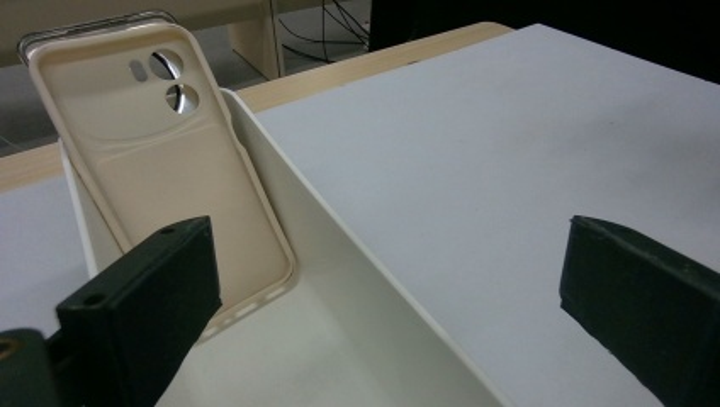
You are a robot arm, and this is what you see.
What's the range from the camera to the cream phone case at (160, 160)? (Unit: centimeters) Number only. Answer: 20.9
For the surface at (22, 109) and the surface at (681, 78), which is farther from the camera? Answer: surface at (22, 109)
depth from camera for the surface at (350, 22)
(Unit: centimeters) Number only. Answer: 181.9
How far away does the surface at (646, 321) sit from the point where this was shot? (Unit: centimeters) Number only. Answer: 7.0
I'd like to know how much farther the surface at (620, 63) is than the surface at (61, 33) from where the camera is. (Unit: centimeters) Number only. Answer: 31.9
In three-dimensional space, how far apart are the surface at (22, 109) and the cream phone case at (160, 160)? (Unit: centimeters) Number only. Answer: 198.3
Find the distance between the surface at (131, 323) and the camera. (Unit: centimeters) Number only. Answer: 6.1
How far is the surface at (646, 321) to the surface at (620, 63)? (Unit: centimeters) Number only. Answer: 58.1
